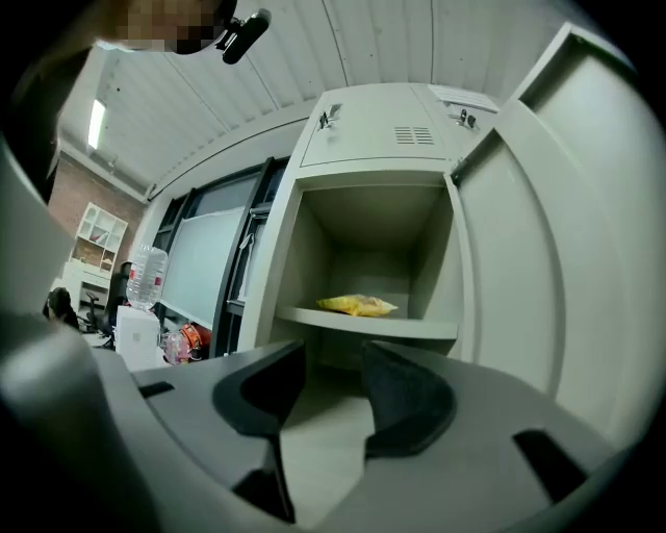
> please estimate depth for the yellow packet at pixel [358, 305]
About 25.4 cm.
> please estimate depth for the surface at [331, 300]
About 29.6 cm.
> For the surface at [266, 185] and the surface at [406, 249], which is farther from the camera?
The surface at [266, 185].
> From where this photo was taken, how far away is the surface at [443, 154]?
About 19.1 cm.
